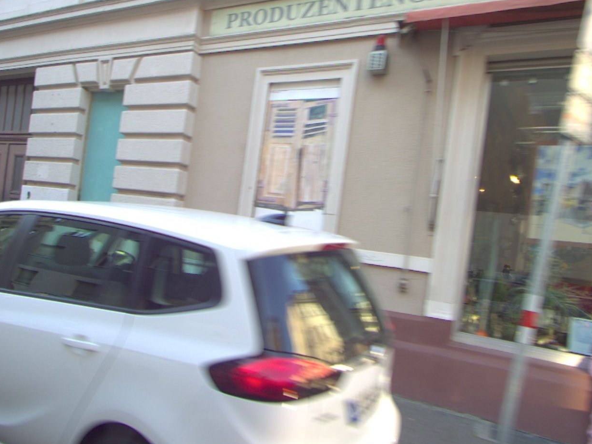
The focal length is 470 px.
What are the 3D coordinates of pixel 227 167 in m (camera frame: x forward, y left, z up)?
(6.47, 0.94, 0.72)

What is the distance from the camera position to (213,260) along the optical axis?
2.16 meters

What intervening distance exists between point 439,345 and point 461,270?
0.83 metres

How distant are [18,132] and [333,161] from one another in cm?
655

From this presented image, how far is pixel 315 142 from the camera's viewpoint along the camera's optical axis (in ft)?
19.9

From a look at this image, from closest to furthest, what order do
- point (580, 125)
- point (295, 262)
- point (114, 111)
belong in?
point (295, 262), point (580, 125), point (114, 111)

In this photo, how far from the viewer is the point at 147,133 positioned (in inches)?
272

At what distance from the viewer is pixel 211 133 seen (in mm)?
6670

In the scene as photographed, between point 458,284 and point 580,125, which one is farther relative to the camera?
point 458,284

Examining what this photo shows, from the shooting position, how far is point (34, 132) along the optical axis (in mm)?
7960

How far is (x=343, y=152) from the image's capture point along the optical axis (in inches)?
228

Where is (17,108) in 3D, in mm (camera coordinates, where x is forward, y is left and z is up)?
(8789, 5455, 2156)

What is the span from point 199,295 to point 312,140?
3.42 m

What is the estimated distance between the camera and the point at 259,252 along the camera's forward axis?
209 centimetres

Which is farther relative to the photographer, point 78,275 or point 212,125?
point 212,125

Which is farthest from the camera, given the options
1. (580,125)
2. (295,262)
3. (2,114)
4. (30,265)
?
(2,114)

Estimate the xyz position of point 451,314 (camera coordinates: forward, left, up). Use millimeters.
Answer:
(5226, -1623, -945)

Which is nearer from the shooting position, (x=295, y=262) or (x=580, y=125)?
(x=295, y=262)

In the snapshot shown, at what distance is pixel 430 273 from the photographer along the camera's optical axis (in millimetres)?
5322

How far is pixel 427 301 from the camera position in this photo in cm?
529

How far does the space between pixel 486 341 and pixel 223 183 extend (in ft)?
12.1

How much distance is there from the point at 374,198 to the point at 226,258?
3767 mm

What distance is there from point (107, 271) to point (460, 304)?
422 cm
